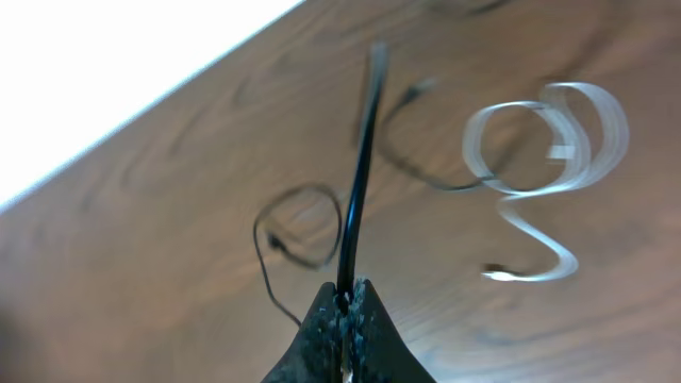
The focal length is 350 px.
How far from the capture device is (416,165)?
1.524ft

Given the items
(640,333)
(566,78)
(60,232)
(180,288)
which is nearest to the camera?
(640,333)

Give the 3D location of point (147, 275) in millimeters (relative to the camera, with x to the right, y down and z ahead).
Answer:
(-303, 135, 546)

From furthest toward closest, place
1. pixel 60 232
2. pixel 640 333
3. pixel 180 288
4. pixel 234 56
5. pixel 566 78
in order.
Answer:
pixel 60 232 → pixel 234 56 → pixel 180 288 → pixel 566 78 → pixel 640 333

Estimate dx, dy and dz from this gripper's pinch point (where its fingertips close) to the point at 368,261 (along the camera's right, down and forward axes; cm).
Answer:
(4.2, 6.0, 36.6)

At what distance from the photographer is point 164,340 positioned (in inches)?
20.55

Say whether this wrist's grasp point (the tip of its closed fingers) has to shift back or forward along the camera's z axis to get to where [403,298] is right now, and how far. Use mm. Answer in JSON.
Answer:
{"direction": "forward", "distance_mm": 349}

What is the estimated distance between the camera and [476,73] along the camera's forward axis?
18.23 inches

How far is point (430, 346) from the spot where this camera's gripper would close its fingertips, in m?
0.39

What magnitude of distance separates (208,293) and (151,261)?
116mm

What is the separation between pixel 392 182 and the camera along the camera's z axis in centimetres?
47.0

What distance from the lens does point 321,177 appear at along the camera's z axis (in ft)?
1.63

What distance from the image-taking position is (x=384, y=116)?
1.597 ft

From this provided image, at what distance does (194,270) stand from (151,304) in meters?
0.09

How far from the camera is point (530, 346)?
399 mm

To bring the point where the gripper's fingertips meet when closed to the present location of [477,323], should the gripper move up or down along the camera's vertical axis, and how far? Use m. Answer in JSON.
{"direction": "down", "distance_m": 0.128}

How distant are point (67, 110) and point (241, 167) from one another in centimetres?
27.6

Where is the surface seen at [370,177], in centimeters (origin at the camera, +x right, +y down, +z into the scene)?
(4.6, -1.8, 47.9)

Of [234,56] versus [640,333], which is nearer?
[640,333]

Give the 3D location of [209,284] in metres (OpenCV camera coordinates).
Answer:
(-0.193, 0.142, 0.517)

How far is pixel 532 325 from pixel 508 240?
100mm

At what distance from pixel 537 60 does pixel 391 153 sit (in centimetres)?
22.4

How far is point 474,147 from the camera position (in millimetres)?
449

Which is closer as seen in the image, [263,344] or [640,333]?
[640,333]

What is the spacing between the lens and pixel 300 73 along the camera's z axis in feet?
1.74

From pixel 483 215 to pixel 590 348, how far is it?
18.4 centimetres

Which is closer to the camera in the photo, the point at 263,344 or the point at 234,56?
the point at 263,344
